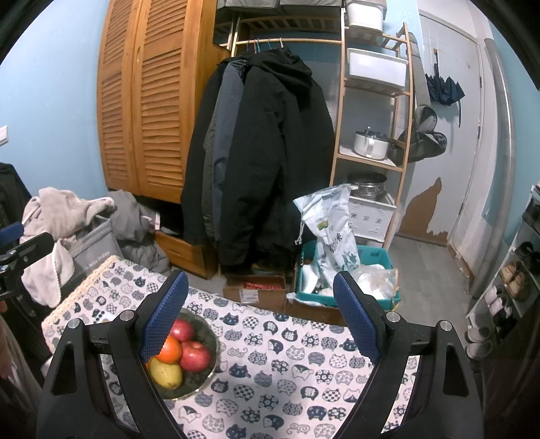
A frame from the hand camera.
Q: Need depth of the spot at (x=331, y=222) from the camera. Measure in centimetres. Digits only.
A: 64.8
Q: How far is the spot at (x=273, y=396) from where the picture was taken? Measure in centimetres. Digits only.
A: 29.7
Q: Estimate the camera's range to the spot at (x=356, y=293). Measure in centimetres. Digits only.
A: 8.6
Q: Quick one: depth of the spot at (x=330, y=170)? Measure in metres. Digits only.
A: 0.803
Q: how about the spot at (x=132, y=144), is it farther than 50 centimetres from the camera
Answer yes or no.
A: yes
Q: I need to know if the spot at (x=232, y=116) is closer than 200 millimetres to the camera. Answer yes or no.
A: no
